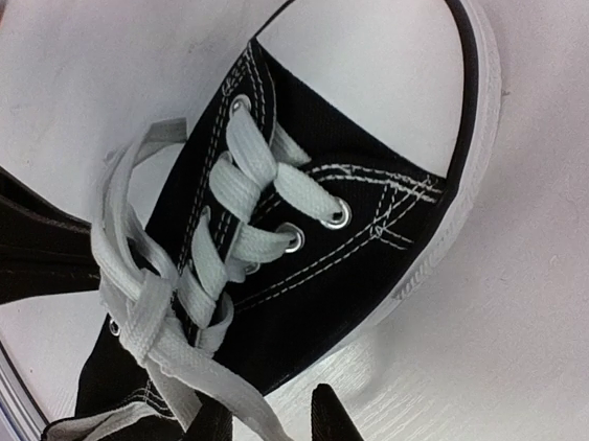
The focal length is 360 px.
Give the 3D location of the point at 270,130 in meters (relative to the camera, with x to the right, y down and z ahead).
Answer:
(-0.006, -0.023, 0.091)

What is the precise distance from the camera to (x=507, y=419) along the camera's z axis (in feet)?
0.36

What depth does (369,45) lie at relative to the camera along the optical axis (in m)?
0.08

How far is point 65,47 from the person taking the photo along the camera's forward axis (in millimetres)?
188

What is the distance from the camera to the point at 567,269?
10.0cm

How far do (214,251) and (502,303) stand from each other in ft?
0.32

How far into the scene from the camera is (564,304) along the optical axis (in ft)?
0.33

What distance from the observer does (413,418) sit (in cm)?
12.3

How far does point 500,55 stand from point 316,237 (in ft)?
0.30

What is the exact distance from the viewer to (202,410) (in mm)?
77

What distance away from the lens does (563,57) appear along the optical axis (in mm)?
95

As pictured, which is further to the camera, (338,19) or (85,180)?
(85,180)

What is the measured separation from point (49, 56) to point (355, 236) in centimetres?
24.5

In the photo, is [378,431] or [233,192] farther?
[378,431]

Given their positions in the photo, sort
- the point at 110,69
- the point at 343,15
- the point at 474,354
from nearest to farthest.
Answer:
the point at 343,15
the point at 474,354
the point at 110,69

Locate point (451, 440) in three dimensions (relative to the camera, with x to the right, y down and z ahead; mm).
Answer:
(64, 88, 117)

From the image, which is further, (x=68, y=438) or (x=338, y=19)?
(x=68, y=438)

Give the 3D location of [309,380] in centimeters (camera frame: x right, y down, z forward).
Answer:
(0.7, 6.6, 13.8)

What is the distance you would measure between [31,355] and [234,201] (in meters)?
0.27

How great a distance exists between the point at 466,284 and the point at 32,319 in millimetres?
286

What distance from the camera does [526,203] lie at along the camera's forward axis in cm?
10.5

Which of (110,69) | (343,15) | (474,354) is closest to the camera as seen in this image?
(343,15)

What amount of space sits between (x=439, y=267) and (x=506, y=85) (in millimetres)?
68
